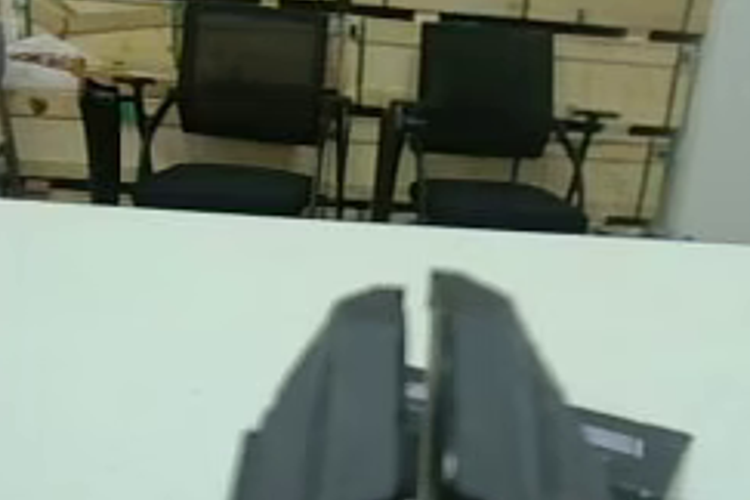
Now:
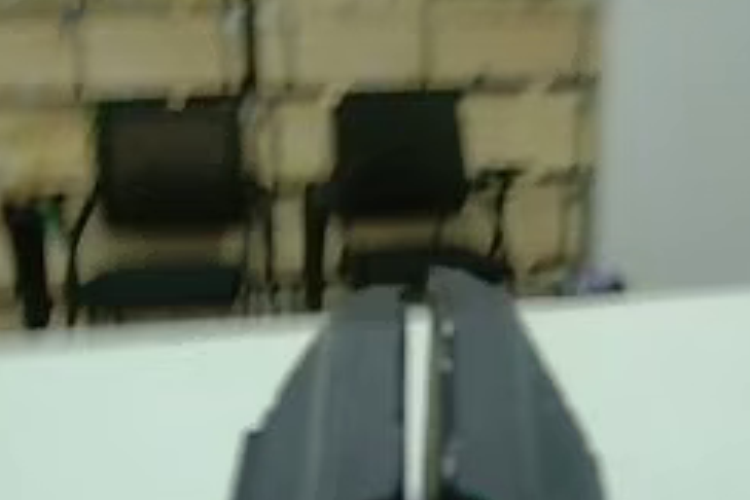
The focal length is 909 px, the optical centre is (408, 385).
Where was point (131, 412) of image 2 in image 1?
[193, 274]
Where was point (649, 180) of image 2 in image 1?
[741, 145]
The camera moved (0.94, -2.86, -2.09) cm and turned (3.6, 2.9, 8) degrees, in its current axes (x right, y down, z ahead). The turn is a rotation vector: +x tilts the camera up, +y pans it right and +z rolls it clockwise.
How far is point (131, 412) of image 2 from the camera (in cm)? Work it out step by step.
Same point in image 1: (193, 274)
Lens distortion: small
Corrected for the turn = (193, 274) rotated by (-3.6, -2.9, -8) degrees = (135, 365)
Shift in y = 365 − 412 = -47 px
Pixels from centre = 365 − 385 = -20 px
Depth = (focal length × move down − pixels from centre × move ahead) ÷ shift = (909 × (-2.86) − (-20) × (-2.09)) ÷ (-47) = (-2599.74 − 41.8) ÷ (-47) = -2641.54 ÷ (-47) = 56.2 cm
